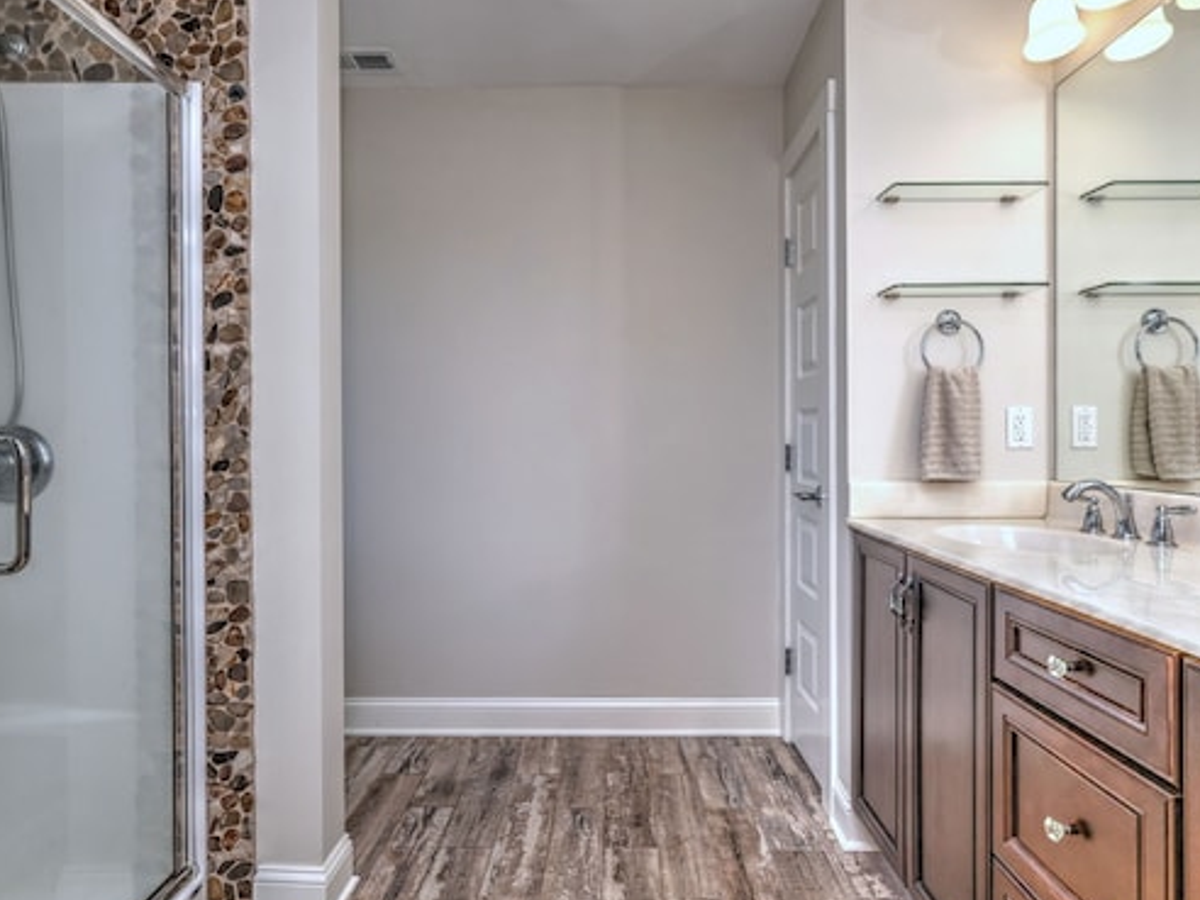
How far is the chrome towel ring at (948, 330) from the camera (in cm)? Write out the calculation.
Opposite edges: (919, 341), (985, 341)
Real size ~ 18.1 cm
Size in pixels = 985 - 919 = 66 px
Focal length ~ 790 px
Distance = focal length * real size / size in pixels = 790 * 18.1 / 66 = 216.7 cm
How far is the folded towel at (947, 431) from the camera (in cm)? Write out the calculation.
Opposite edges: (951, 368), (950, 482)
Real size ~ 30.4 cm
Size in pixels = sqrt((951 - 950)**2 + (482 - 368)**2) = 114 px
Distance = focal length * real size / size in pixels = 790 * 30.4 / 114 = 210.7 cm
